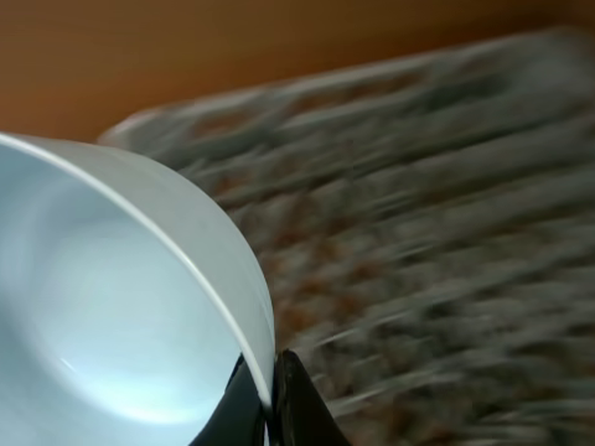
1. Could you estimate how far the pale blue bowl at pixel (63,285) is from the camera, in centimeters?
12.9 centimeters
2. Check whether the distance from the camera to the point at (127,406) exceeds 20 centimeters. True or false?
False
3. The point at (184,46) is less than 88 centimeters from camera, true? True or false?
True
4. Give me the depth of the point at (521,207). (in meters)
0.409 meters
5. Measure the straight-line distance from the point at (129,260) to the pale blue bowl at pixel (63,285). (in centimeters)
2.5 centimeters
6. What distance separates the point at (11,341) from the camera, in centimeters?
12.8 centimeters
